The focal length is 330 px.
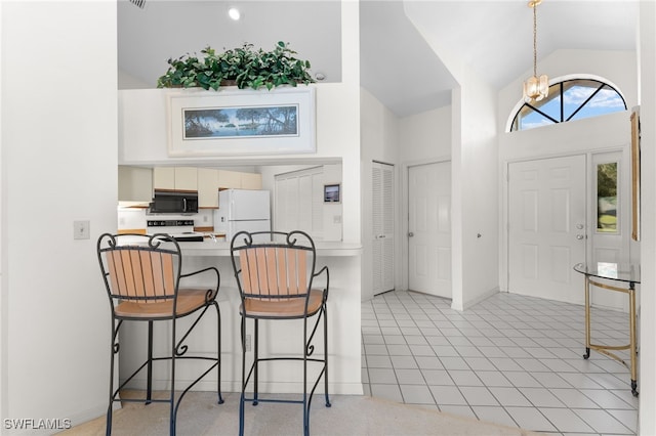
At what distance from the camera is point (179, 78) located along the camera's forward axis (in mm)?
2188

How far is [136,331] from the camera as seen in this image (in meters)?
2.23

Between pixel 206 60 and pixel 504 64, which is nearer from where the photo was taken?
pixel 206 60

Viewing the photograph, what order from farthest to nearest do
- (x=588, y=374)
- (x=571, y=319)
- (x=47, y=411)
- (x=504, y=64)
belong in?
(x=504, y=64)
(x=571, y=319)
(x=588, y=374)
(x=47, y=411)

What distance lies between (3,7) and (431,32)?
3.52 m

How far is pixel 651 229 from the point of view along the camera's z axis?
127 cm

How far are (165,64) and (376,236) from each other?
3.57 meters

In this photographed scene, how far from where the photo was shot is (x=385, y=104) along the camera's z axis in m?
4.89

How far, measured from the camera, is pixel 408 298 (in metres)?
4.70

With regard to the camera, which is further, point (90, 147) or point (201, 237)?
point (201, 237)

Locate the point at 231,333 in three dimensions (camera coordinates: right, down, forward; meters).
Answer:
(-0.66, 0.78, 2.22)

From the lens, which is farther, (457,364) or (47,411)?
(457,364)

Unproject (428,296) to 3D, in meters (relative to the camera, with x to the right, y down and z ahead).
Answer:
(1.49, 1.16, 4.81)

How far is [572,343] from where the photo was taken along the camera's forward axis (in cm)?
303

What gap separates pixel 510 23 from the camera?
3783 millimetres

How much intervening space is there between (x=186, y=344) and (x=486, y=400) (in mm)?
2032

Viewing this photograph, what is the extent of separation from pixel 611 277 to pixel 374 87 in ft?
11.3

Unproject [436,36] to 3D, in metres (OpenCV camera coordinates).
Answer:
(1.21, -2.04, 3.66)

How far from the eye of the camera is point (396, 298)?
15.4 ft

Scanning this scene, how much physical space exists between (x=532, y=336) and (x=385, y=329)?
4.66 feet

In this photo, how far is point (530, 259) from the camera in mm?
4723

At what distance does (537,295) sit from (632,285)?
104 inches

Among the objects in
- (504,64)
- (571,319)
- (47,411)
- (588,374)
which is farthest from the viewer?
(504,64)
